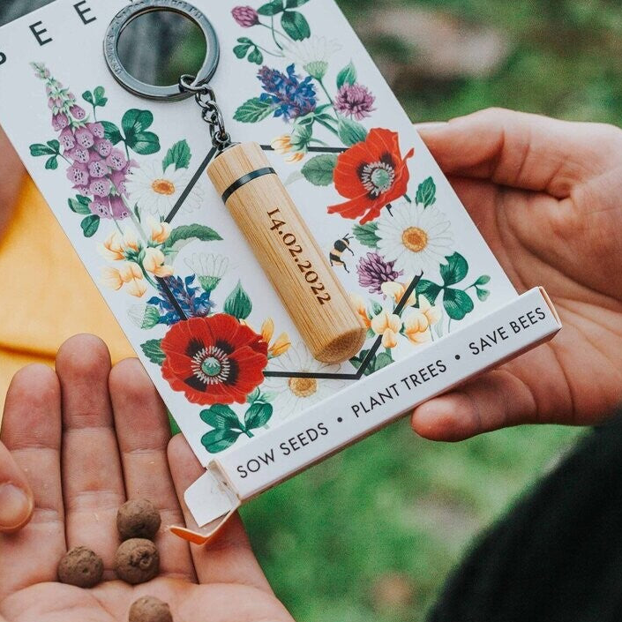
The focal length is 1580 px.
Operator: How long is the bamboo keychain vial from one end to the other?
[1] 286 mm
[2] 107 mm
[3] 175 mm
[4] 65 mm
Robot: [2]
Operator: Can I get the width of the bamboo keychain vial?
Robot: 15 mm
